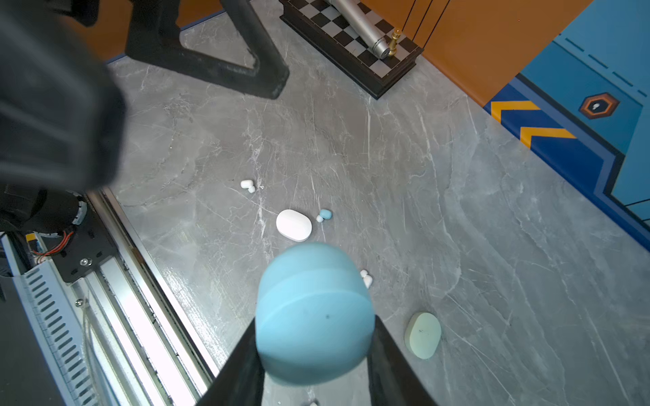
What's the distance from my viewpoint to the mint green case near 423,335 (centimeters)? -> 33.1 centimeters
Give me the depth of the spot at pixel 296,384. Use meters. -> 0.074 meters
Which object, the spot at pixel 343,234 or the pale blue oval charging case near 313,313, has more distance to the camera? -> the spot at pixel 343,234
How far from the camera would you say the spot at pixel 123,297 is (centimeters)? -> 33.1 centimeters
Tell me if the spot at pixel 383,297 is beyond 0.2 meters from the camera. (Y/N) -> Y
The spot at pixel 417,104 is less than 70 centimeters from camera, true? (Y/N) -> Y
